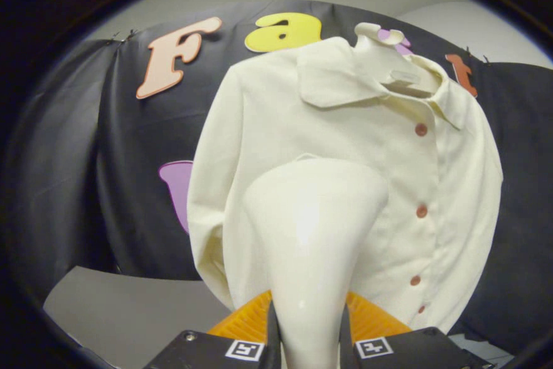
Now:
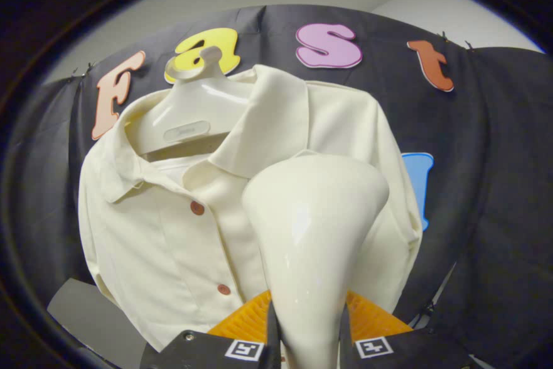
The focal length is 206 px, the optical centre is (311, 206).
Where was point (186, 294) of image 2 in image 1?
[386, 228]
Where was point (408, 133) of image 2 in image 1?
hidden
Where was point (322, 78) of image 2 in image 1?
hidden
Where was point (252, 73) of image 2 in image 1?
[423, 60]
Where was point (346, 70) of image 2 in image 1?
hidden
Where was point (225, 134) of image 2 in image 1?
[432, 93]
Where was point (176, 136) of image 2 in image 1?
[399, 79]
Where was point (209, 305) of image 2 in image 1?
[405, 239]
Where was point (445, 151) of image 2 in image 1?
hidden
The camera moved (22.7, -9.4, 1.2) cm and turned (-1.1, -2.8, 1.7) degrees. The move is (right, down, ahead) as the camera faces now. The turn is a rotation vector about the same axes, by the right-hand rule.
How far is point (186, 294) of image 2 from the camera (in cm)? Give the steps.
Match in image 1: (386, 228)
Lens distortion: too large to triangulate
Depth by eye ≈ 18.0 cm
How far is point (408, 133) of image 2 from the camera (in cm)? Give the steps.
Match in image 1: hidden, so can't triangulate
Depth by eye ≈ 51.0 cm
